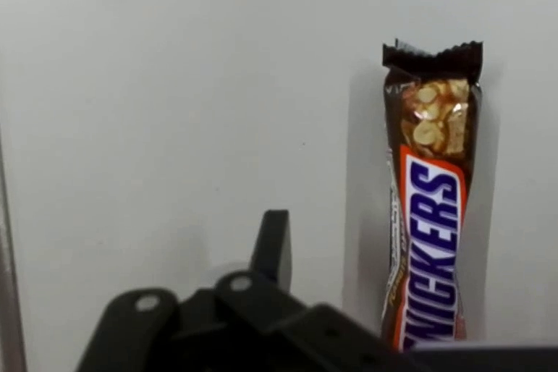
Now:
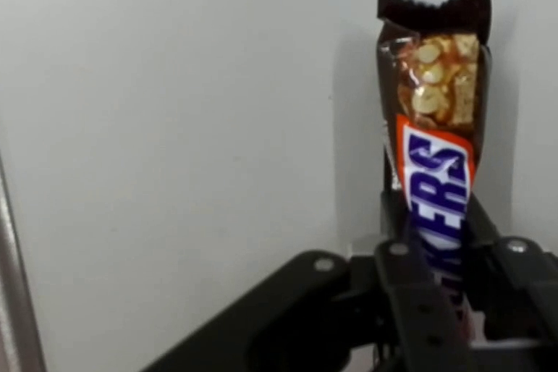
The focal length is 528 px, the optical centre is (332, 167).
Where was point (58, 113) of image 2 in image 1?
[61, 136]
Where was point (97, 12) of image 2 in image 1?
[105, 52]
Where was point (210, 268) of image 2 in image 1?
[186, 283]
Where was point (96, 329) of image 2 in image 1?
[76, 330]
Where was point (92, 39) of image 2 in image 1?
[98, 75]
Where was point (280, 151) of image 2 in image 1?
[258, 187]
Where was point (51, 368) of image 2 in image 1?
[31, 362]
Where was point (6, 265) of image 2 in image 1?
out of view
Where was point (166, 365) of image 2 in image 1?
on the gripper
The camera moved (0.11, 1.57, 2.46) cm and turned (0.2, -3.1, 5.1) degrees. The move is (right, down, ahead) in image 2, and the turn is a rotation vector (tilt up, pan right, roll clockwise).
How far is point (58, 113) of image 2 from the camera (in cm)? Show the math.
Match in image 1: (61, 136)
Lens distortion: small
With the camera's turn undone = (61, 136) rotated by (-0.2, 3.1, -5.1) degrees = (95, 161)
Shift in y = 161 − 113 = 48 px
Pixels from centre = 161 − 167 = -6 px
Depth = (focal length × move down − pixels from centre × move ahead) / shift = (528 × 1.57 − (-6) × 2.46) / 48 = (828.96 − (-14.76)) / 48 = 843.72 / 48 = 17.6 cm
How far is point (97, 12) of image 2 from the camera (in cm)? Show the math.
Match in image 1: (105, 52)
Lens distortion: small
With the camera's turn undone = (105, 52) rotated by (-0.2, 3.1, -5.1) degrees = (129, 75)
Shift in y = 75 − 12 = 63 px
Pixels from centre = 75 − 167 = -92 px
Depth = (focal length × move down − pixels from centre × move ahead) / shift = (528 × 1.57 − (-92) × 2.46) / 63 = (828.96 − (-226.32)) / 63 = 1055.28 / 63 = 16.8 cm
